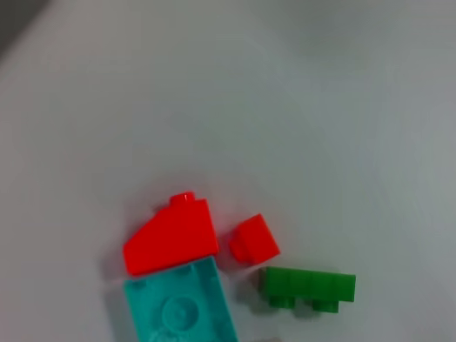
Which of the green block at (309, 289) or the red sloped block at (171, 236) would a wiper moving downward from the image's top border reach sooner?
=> The red sloped block
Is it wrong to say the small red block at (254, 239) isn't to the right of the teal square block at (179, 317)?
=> Yes
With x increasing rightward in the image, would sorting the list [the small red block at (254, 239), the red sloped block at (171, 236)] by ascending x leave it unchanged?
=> No
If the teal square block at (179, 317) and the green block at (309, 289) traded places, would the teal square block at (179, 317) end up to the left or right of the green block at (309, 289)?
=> Right
